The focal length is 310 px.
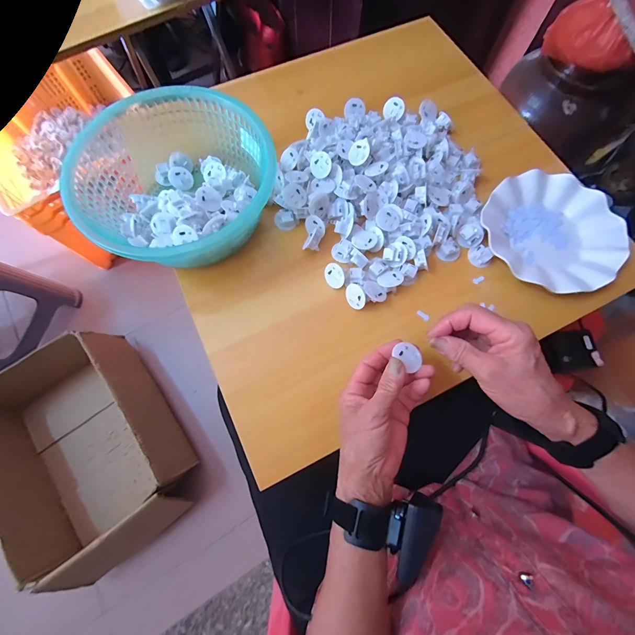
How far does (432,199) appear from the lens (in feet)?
1.41

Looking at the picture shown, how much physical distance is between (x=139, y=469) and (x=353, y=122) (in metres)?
0.91

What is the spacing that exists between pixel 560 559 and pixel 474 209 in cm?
40.2

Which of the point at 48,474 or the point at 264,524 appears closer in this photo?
the point at 264,524

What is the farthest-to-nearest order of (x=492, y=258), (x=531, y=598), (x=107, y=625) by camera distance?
(x=107, y=625) → (x=492, y=258) → (x=531, y=598)

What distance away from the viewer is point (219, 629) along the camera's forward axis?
2.309ft

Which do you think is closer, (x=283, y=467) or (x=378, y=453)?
(x=378, y=453)

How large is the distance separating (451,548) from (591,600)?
4.19 inches

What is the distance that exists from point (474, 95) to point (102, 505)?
3.871ft

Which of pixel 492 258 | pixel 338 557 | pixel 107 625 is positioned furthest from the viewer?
pixel 107 625

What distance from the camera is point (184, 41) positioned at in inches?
51.07

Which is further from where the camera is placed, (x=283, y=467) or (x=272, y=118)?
(x=272, y=118)

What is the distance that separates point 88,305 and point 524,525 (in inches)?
43.97

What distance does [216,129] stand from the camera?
430 millimetres

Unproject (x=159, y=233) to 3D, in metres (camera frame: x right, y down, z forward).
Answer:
(-0.189, -0.101, 0.371)

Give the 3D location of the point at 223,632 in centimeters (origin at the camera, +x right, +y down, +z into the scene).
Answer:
(-21.5, 71.7, 70.5)

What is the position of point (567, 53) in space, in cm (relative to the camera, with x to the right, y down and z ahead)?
(59.4, -62.7, 73.5)

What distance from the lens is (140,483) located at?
77.2 centimetres

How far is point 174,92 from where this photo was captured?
393 mm

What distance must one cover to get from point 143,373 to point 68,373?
168 millimetres

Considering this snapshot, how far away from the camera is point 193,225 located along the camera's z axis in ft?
1.21

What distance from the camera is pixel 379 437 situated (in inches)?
11.32

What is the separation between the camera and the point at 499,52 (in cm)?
96.0
